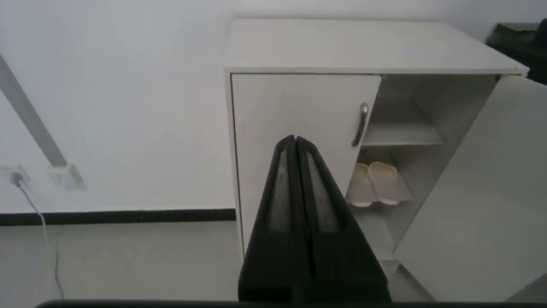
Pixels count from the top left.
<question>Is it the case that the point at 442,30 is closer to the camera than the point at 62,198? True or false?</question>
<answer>true</answer>
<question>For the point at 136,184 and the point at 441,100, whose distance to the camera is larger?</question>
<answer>point at 136,184</answer>
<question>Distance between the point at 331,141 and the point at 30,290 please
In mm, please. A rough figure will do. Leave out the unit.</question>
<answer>1169</answer>
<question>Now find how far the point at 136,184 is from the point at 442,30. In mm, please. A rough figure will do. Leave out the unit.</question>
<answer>1062</answer>
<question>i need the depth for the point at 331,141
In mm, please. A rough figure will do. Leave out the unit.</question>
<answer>558</answer>
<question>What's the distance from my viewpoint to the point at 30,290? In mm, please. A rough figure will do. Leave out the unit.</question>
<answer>978</answer>
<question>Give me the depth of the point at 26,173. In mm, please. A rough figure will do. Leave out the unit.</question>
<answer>963</answer>
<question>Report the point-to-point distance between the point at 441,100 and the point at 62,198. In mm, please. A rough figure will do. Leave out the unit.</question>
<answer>1324</answer>
